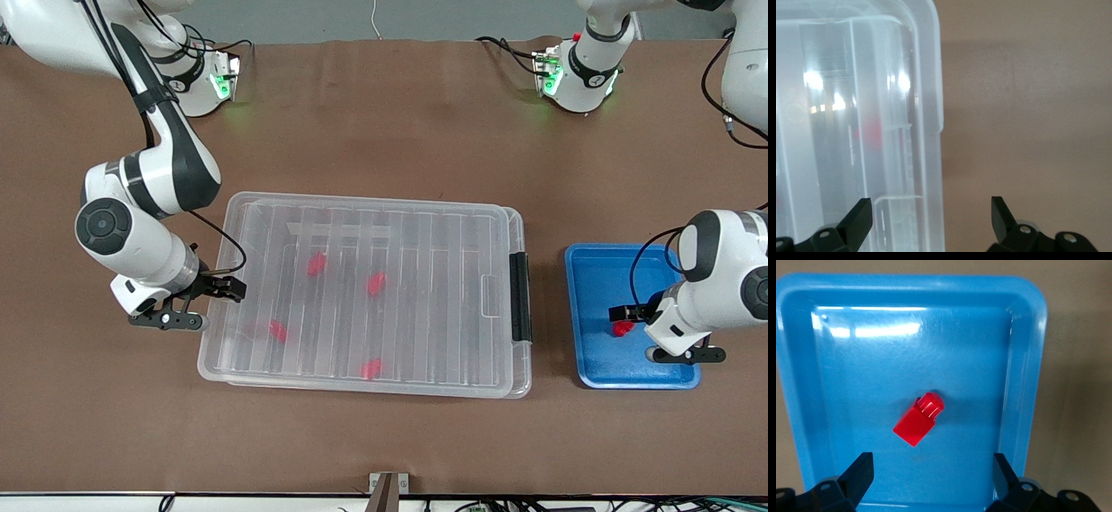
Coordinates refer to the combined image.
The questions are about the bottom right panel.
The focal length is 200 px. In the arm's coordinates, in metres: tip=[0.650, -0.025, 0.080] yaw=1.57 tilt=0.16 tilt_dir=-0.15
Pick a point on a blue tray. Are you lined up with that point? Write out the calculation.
Blue tray: pixel (881, 354)
Spot straight below the gripper: (938, 423)
Gap right in the image: about -0.060 m
Gap up in the image: about 0.083 m
Image right, in the arm's axes = (cos(yaw), sin(yaw)) = (cos(1.57), sin(1.57)) = (0.001, 1.000)
Image up, in the arm's axes = (-sin(yaw), cos(yaw)) = (-1.000, 0.001)
Move = gap right * image right + gap up * image up = -0.060 * (0.001, 1.000) + 0.083 * (-1.000, 0.001) = (-0.083, -0.060) m
Goal = tip + move = (0.650, -0.025) + (-0.083, -0.060) = (0.567, -0.085) m
Length of the move = sqrt((-0.083)^2 + (-0.060)^2) = 0.102 m
Lined up (within 0.02 m)? 0.102 >= 0.02, so no
